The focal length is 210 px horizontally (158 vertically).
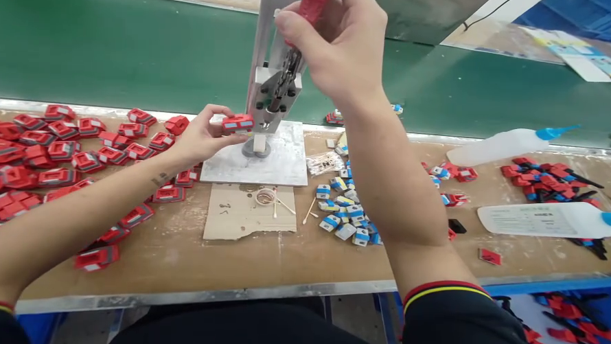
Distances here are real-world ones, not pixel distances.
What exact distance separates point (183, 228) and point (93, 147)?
0.257m

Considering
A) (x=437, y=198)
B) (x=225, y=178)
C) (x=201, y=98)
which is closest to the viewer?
(x=437, y=198)

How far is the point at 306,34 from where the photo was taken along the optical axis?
0.156 metres

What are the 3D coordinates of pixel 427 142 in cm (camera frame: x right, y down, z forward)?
(30.4, -10.1, 59.6)

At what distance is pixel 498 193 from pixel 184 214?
72.4cm

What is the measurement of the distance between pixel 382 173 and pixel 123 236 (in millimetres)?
382

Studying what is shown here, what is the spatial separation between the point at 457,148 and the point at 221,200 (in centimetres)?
58.3

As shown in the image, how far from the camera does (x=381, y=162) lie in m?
0.220

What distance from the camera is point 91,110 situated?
0.357 metres

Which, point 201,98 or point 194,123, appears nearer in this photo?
point 194,123

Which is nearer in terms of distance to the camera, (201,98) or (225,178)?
(225,178)

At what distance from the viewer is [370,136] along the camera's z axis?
8.18 inches

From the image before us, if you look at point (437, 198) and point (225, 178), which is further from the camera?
point (225, 178)

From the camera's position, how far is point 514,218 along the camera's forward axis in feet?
1.626

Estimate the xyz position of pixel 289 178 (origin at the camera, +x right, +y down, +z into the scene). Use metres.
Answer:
(-0.032, 0.017, 0.415)

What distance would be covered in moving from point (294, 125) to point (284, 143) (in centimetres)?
6.7

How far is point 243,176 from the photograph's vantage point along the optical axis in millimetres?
388

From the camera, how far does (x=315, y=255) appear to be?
39.8cm

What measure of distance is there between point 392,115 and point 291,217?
0.287m

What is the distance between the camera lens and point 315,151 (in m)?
0.479

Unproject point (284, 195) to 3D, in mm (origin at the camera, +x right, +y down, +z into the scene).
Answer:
(-41, 58, 413)

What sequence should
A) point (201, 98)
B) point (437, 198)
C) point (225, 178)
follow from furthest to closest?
1. point (201, 98)
2. point (225, 178)
3. point (437, 198)

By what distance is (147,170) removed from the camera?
24.0 cm
